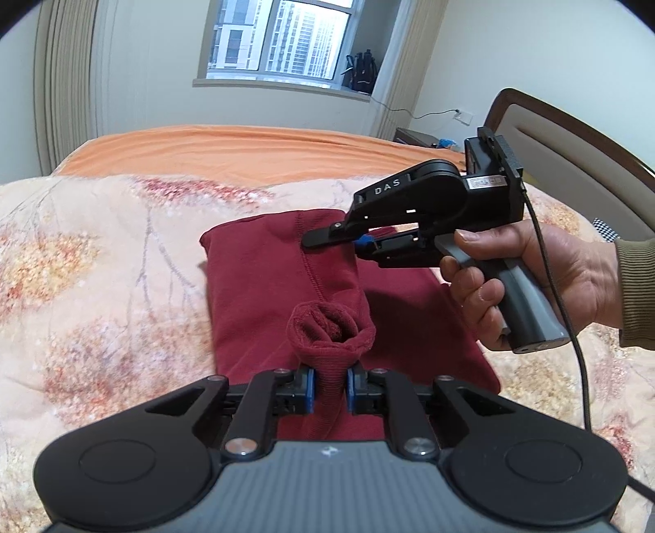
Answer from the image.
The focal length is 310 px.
1. Tell me how far into the scene the floral quilt seen at (102, 262) sits, measured from the camera. I need it in centimetres. Roughly is fine. Spell it out.
Twenty-nine centimetres.
2. What's the depth of the orange sheet seen at (245, 148) in this frame, in centimetres? Roughly is fine. Spell it out.
Ninety-five centimetres.
3. Checking: how far is the headboard seen at (573, 135) from the floral quilt seen at (102, 262), in centimetres? Roughly is fine. Spell it out.
One hundred ninety-three centimetres.
4. If I'm looking through this camera, how far away is point (342, 243), in centimetres? Roughly is fine. Spell it out.
Twenty-seven centimetres.
5. Quick check: how far is the orange sheet seen at (245, 148) from point (491, 58), in centimetres? Roughly is fine. Spell it out.
One hundred ninety-six centimetres.
6. If you stretched a string from point (342, 243) straight to point (284, 24), how long would it be, in centimetres? Roughly is fine. Spell it out.
Two hundred eighty-six centimetres.
7. Is it the headboard seen at (573, 135) or point (228, 85) that's farther from the camera?
Point (228, 85).
